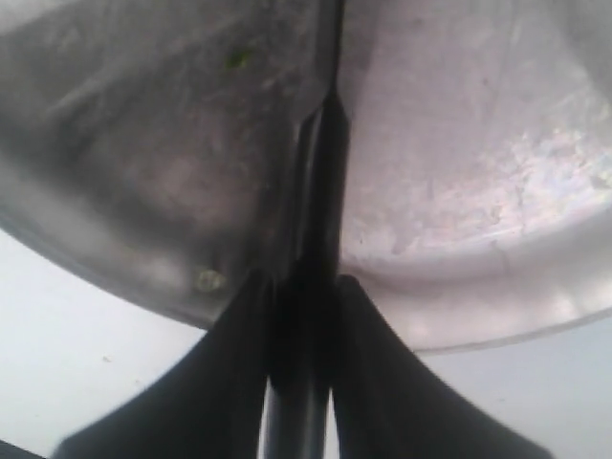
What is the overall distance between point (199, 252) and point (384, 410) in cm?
7.9

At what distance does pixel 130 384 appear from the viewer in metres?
0.163

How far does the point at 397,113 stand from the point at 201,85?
1.86 inches

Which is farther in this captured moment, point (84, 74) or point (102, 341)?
point (102, 341)

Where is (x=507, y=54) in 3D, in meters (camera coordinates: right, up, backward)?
(0.046, 0.035, -0.108)

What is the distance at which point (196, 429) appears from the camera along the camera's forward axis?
0.204ft

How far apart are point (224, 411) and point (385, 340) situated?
0.103ft

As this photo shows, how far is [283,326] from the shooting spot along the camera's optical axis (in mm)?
94

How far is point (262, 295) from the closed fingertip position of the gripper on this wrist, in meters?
0.021

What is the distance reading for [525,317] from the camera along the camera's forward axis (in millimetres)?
147

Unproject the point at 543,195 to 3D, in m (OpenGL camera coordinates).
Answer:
(0.063, 0.004, -0.126)

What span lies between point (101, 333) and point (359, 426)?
11.4cm

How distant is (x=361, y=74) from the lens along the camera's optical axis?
11.0 centimetres

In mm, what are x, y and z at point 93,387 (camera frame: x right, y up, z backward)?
(-73, -61, -163)

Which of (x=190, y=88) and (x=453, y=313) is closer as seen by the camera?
(x=190, y=88)

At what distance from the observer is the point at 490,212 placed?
0.129 m

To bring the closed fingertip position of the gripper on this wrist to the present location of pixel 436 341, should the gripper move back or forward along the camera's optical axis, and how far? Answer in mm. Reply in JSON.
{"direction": "forward", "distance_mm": 30}

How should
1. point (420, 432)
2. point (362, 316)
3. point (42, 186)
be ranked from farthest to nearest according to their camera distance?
1. point (42, 186)
2. point (362, 316)
3. point (420, 432)

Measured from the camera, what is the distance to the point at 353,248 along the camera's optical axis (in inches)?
5.25

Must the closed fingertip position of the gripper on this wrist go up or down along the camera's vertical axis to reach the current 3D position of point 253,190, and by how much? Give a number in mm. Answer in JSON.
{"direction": "up", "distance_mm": 37}

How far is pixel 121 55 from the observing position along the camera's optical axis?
4.22 inches

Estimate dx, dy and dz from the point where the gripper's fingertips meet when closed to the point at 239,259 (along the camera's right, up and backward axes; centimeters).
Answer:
(-1.8, 1.8, -1.3)

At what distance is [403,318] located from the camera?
0.145 meters

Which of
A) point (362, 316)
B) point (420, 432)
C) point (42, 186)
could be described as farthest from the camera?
point (42, 186)

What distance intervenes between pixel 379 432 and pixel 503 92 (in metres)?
0.084

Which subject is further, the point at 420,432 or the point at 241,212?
the point at 241,212
